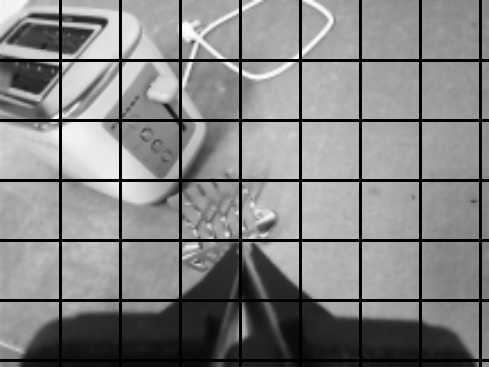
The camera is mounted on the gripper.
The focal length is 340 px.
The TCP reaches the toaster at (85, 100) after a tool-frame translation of 0.143 m left, 0.030 m up and 0.191 m forward.
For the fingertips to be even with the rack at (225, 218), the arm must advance 0.248 m.
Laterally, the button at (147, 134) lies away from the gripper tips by 0.108 m left.
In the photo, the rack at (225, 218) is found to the left of the gripper.
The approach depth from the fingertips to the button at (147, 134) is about 0.242 m.
